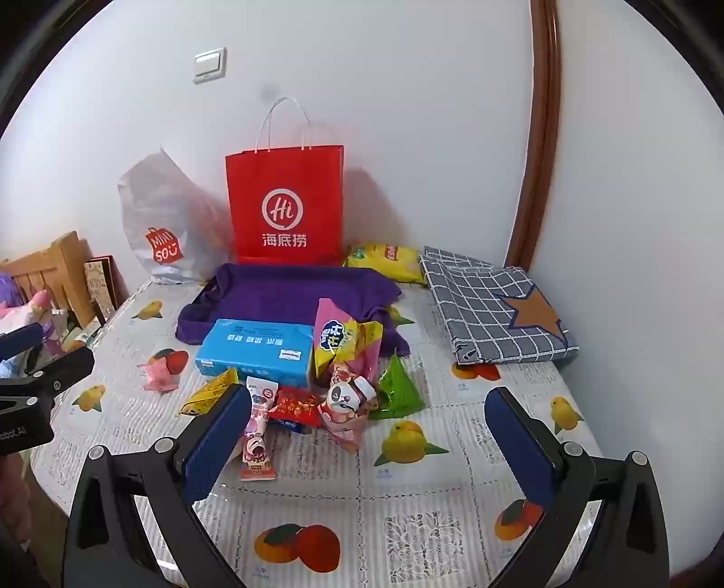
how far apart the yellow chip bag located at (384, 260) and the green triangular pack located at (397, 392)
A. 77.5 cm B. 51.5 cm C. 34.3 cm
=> C
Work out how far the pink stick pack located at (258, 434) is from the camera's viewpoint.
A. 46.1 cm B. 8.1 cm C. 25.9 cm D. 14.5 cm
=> C
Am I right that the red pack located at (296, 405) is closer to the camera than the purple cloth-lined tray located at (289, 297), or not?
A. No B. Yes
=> B
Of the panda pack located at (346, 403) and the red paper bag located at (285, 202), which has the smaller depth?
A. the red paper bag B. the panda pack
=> B
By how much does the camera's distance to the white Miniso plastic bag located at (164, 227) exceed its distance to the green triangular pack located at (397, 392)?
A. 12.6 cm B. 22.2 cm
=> A
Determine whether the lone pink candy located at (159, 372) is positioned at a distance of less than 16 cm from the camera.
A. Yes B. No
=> B
